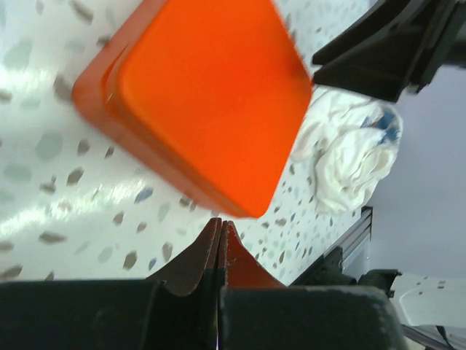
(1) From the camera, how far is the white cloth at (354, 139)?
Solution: About 48.0 centimeters.
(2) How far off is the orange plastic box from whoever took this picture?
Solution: About 21.6 centimeters.
